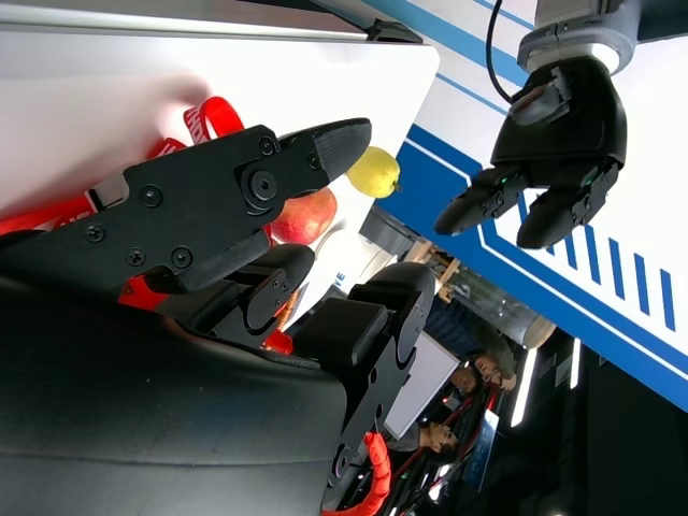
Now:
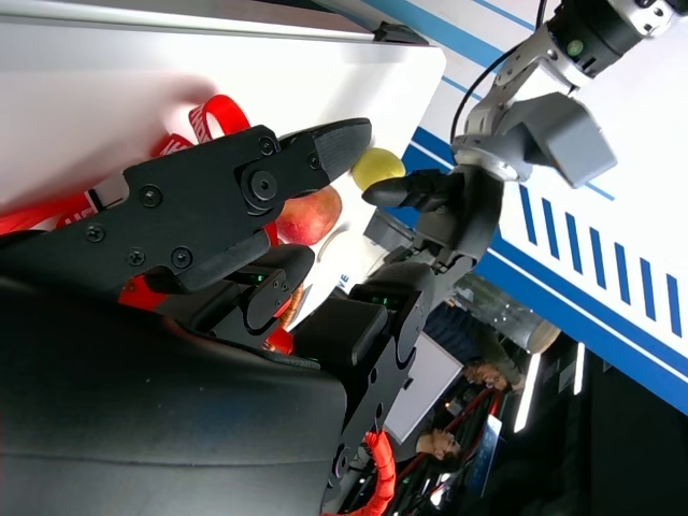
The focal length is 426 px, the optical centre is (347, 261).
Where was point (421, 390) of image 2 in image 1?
[419, 385]
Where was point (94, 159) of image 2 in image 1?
[91, 162]
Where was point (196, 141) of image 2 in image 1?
[191, 143]
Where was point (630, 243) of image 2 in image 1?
[624, 239]
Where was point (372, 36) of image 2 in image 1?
[365, 35]
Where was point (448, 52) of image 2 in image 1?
[443, 49]
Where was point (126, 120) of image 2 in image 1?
[122, 124]
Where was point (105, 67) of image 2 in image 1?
[102, 72]
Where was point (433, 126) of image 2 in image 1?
[429, 123]
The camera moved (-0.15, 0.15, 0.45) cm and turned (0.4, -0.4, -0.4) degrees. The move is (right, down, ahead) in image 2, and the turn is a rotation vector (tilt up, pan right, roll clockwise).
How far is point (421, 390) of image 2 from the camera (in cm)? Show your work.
In image 1: (419, 385)
Lens distortion: small
With the camera's turn undone = (419, 385) rotated by (-0.4, 0.4, 0.4) degrees = (421, 389)
Disparity in y = 389 − 390 = -1 px, too small to triangulate
Estimated depth ≈ 174.6 cm
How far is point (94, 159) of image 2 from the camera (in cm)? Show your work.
In image 1: (91, 162)
Lens distortion: small
With the camera's turn undone = (91, 162) rotated by (-0.4, 0.4, 0.4) degrees = (96, 164)
Disparity in y = 164 − 159 = 5 px, too small to triangulate
Estimated depth ≈ 20.5 cm
